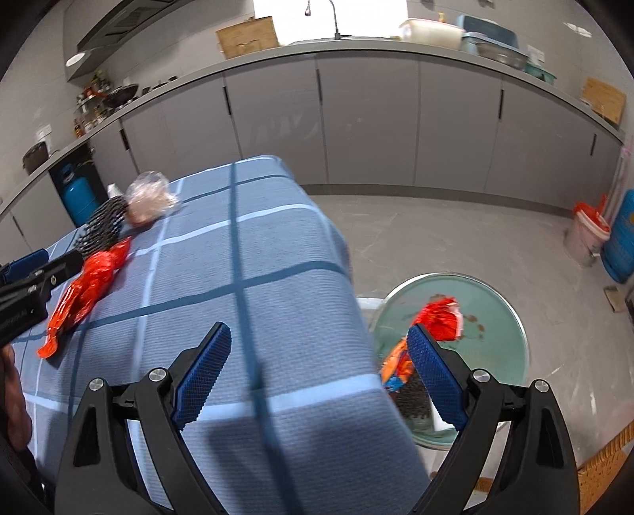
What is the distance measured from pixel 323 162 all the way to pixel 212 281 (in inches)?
40.78

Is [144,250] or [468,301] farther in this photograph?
[468,301]

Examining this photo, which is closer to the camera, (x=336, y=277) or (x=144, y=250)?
(x=336, y=277)

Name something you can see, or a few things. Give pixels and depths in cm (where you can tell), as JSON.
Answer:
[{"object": "red wrapper", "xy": [440, 317], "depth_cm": 31.4}, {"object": "blue container", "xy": [622, 242]}, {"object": "blue gas cylinder", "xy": [77, 194]}, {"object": "red liner", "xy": [590, 212]}, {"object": "orange wrapper", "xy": [396, 365], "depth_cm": 27.4}, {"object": "green basin", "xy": [495, 317], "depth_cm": 27.1}]

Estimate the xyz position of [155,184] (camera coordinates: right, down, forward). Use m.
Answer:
(-0.234, -0.110, 0.284)

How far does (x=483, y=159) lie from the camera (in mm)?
925

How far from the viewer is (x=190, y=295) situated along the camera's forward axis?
203 millimetres

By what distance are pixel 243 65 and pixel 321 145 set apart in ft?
1.781

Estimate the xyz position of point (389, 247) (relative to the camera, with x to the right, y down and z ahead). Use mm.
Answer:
(290, -53, 955)

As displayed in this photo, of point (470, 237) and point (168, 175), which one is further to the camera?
point (168, 175)

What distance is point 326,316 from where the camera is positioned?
0.172 m

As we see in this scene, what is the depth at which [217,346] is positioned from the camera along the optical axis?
0.098 metres

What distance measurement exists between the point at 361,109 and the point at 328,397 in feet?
3.537

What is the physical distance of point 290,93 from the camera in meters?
0.883

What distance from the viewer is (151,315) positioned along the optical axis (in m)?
0.189

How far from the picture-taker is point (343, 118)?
0.942 meters

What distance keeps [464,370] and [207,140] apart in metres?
1.360

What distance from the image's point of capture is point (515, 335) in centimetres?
22.9
